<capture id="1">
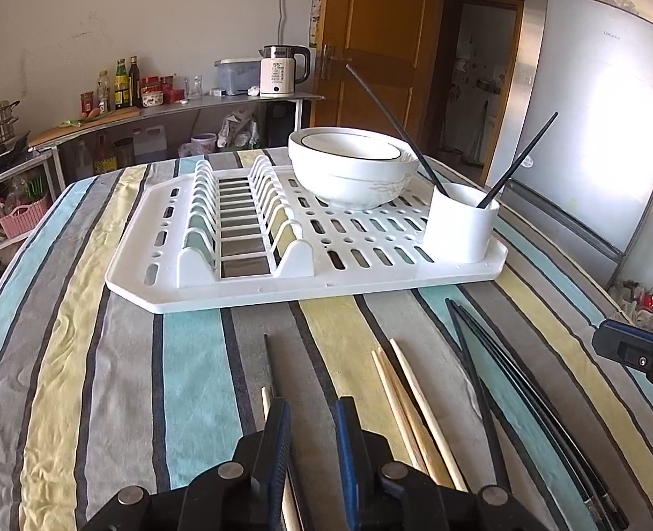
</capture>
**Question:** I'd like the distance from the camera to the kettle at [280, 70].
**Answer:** Seen from the camera, the kettle at [280, 70] lies at a depth of 118.3 cm.

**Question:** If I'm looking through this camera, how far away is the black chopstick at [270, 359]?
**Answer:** The black chopstick at [270, 359] appears at a camera distance of 20.1 cm.

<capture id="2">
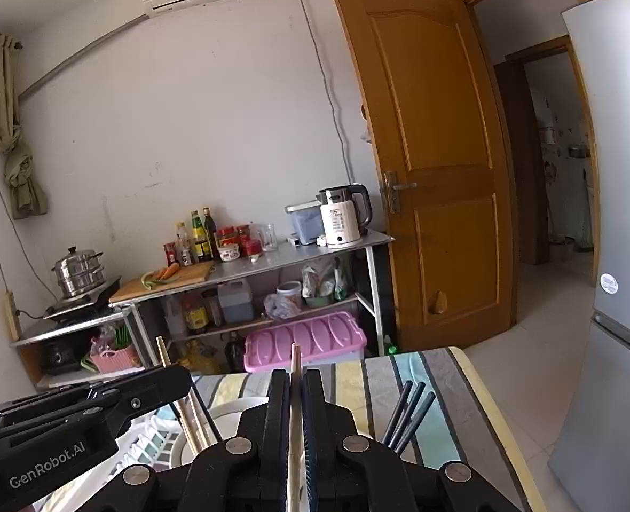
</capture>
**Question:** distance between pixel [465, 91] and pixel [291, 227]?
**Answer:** Going straight from pixel [465, 91] to pixel [291, 227] covers 116.1 cm.

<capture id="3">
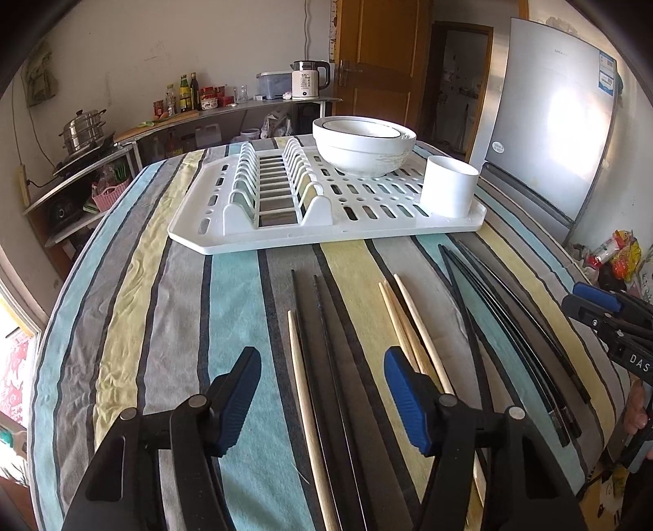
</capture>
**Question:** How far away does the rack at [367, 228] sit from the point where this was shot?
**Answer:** Seen from the camera, the rack at [367, 228] lies at a depth of 23.9 cm.

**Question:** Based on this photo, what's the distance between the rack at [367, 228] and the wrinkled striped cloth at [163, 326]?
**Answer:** The estimated distance from the wrinkled striped cloth at [163, 326] to the rack at [367, 228] is 20.3 cm.

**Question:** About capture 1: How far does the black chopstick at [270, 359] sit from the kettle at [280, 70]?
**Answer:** The distance separating the kettle at [280, 70] and the black chopstick at [270, 359] is roughly 132.2 cm.

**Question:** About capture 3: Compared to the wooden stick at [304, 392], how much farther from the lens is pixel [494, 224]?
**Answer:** Seen from the camera, pixel [494, 224] lies further off than the wooden stick at [304, 392] by about 16.0 cm.

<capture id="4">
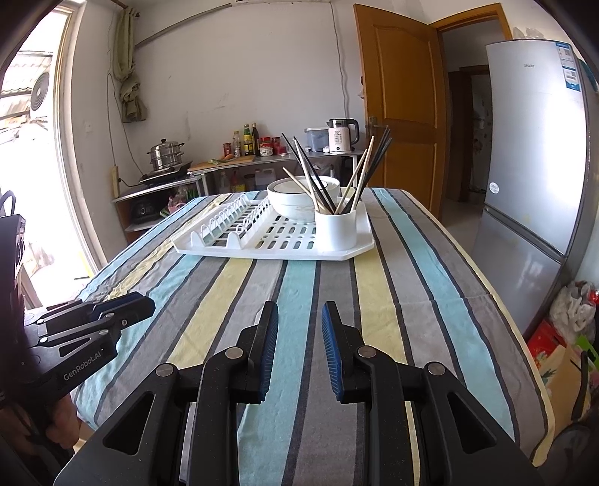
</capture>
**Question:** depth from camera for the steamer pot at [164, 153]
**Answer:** From where the picture was taken, the steamer pot at [164, 153] is about 132.8 cm away.

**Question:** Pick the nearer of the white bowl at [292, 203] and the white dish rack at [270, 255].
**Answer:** Checking the white bowl at [292, 203] against the white dish rack at [270, 255], the one with less depth is the white dish rack.

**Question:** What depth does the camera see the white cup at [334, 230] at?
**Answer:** As far as I can tell, the white cup at [334, 230] is 34.6 cm from the camera.

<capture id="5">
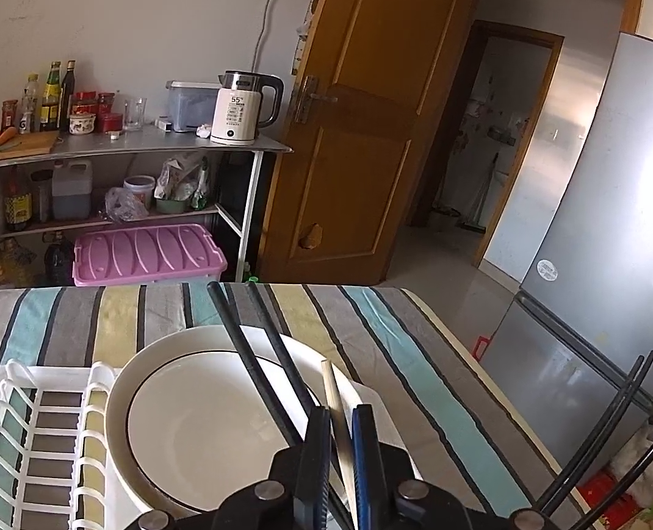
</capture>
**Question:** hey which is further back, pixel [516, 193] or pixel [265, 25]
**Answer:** Between pixel [516, 193] and pixel [265, 25], the greater distance from the camera belongs to pixel [516, 193].

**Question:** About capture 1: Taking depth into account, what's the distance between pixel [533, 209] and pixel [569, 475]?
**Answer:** The real-world distance between pixel [533, 209] and pixel [569, 475] is approximately 101.3 cm.

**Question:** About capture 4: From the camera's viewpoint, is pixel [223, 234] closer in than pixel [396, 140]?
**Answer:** Yep.

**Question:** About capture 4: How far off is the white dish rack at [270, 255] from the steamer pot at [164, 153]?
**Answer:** Straight-line distance, the steamer pot at [164, 153] to the white dish rack at [270, 255]: 149.3 cm.

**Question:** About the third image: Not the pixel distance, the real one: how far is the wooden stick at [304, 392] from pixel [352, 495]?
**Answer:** The wooden stick at [304, 392] and pixel [352, 495] sit about 6.9 cm from each other.

